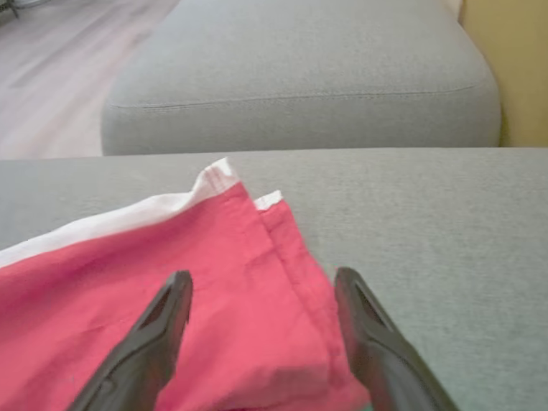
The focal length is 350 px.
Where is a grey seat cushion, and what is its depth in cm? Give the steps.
Location: (304, 55)
Edge pixels: (130, 60), (478, 52)
Span in pixels = sqrt((478 - 130)^2 + (60 - 52)^2) = 348 px
Real span: about 50.0 cm
Depth = focal length * real span / span in pixels = 350 * 50.0 / 348 = 50.3 cm
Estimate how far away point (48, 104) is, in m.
1.364
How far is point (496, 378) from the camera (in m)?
0.148
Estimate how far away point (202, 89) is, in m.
0.468
